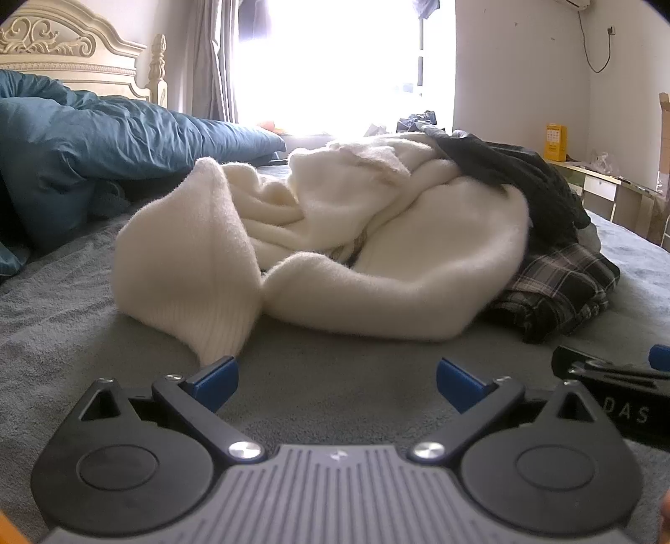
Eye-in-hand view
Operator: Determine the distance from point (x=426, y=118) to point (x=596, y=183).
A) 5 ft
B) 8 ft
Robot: A)
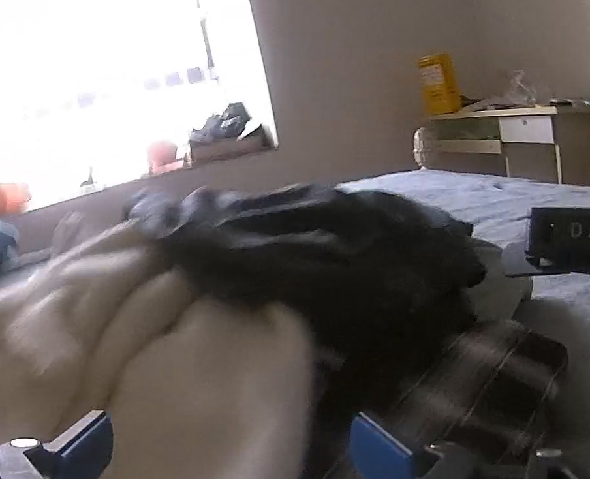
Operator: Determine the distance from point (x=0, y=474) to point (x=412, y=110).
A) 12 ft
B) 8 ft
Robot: B)
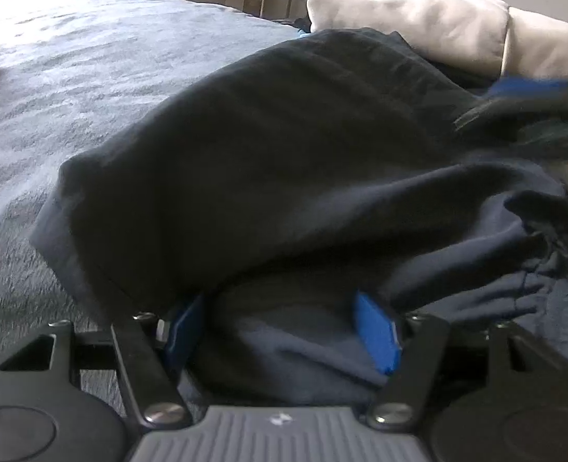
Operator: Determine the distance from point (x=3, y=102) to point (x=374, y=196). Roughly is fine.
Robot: 1 ft
